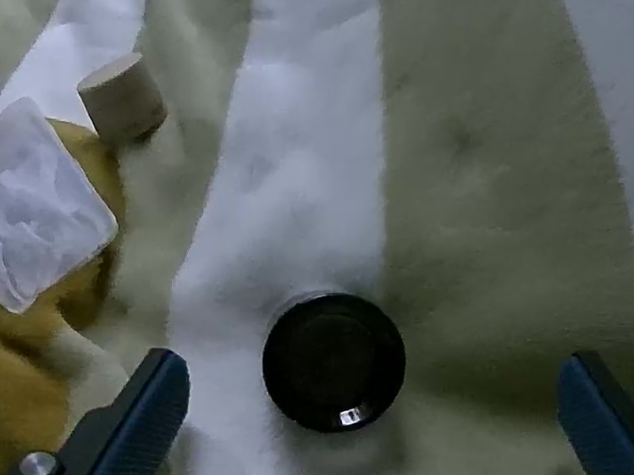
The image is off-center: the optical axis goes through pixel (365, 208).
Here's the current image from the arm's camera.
Query: Assuming the axes x right, y up, z forward, what is the location of the beige cylinder in centimetres relative to the camera?
Result: -9.9, 4.7, 19.0
Query: I need the 3D location of the black round jar in the camera's coordinate frame (x right, y up, z forward). What is it in centimetres?
Result: -0.8, -3.5, 12.3
